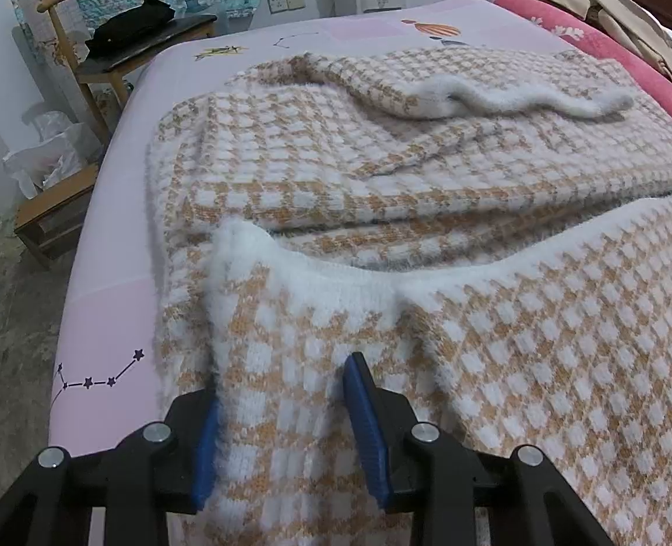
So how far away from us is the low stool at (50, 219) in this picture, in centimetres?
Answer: Close to 78.1 centimetres.
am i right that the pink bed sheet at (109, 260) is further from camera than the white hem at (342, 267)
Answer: yes
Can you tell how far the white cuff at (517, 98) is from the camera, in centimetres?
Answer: Looks like 17.3 centimetres.
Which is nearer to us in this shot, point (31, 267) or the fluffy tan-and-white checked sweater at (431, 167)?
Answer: It looks like the fluffy tan-and-white checked sweater at (431, 167) is nearer.
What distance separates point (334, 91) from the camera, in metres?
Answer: About 0.204 metres.
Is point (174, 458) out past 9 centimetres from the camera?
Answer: no
